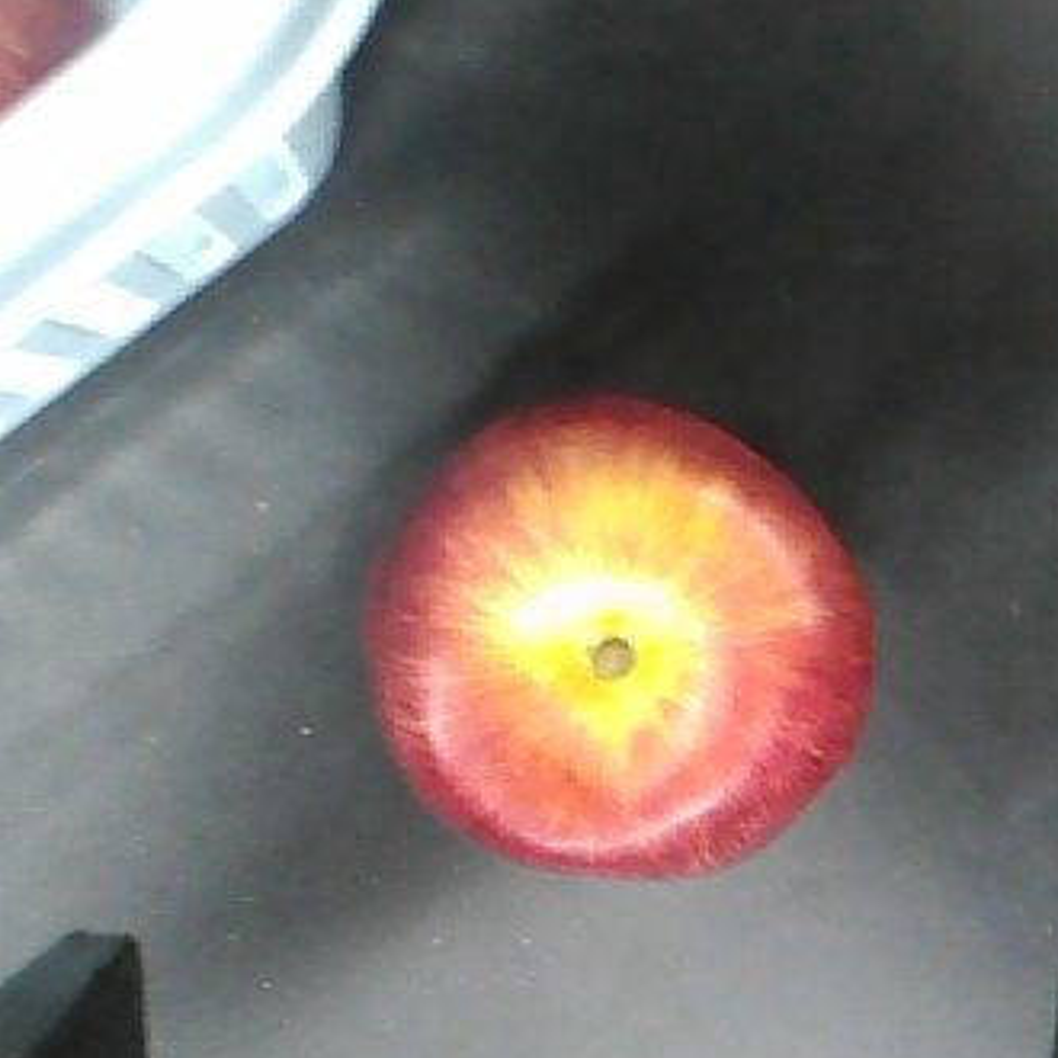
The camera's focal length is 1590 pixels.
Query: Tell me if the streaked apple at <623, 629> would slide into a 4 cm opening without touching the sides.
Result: no
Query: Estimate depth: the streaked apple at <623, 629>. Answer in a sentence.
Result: Looking through the camera, the streaked apple at <623, 629> is about 0.233 m away.
